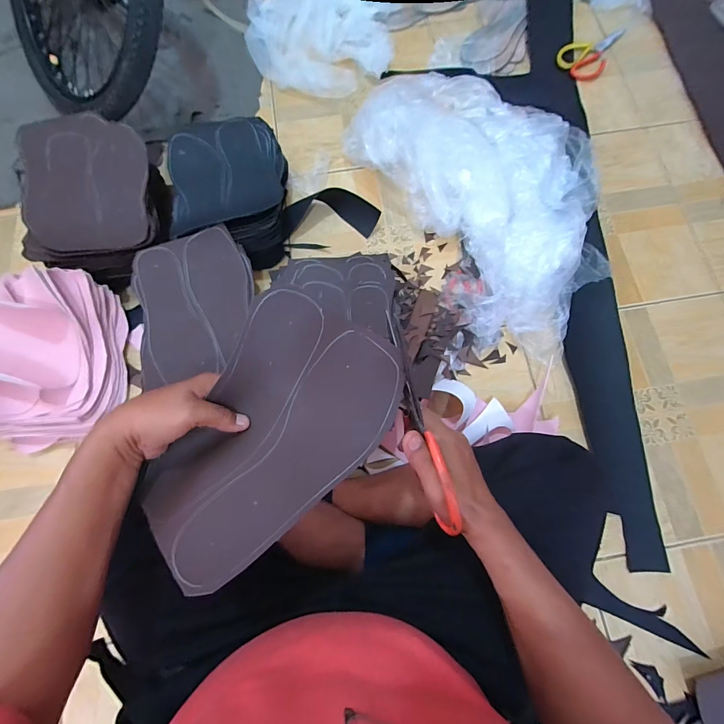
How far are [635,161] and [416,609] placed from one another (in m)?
0.937

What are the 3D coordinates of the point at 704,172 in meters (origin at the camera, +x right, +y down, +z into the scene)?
(0.728, -0.403, 0.759)

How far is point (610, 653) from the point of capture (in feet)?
0.991

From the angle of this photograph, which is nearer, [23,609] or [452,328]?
[23,609]

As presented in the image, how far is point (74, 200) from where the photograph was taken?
0.614m

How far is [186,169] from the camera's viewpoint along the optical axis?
661 mm

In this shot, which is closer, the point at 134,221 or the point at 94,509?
the point at 94,509

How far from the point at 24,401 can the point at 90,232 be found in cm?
29.0

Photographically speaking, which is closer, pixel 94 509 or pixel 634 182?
pixel 94 509

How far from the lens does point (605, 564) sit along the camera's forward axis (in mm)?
548

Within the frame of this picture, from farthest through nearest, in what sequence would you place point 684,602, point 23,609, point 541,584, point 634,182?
point 634,182 > point 684,602 > point 541,584 > point 23,609

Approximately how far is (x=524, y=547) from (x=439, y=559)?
0.429 feet

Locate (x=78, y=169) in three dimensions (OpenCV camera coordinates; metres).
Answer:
(-0.493, -0.336, 0.621)

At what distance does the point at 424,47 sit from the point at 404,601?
1096 mm

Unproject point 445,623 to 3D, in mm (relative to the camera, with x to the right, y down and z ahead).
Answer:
(96, 301, 411)

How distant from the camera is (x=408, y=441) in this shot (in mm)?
320

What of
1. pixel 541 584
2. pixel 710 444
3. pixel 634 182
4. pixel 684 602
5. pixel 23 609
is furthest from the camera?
pixel 634 182

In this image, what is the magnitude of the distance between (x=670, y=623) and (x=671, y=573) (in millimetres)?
67

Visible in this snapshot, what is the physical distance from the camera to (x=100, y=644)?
1.307 ft

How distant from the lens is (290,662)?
27.7 centimetres

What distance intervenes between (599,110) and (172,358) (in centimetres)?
100.2

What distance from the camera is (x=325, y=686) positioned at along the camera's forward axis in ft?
0.823

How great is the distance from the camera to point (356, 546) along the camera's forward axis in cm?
47.9
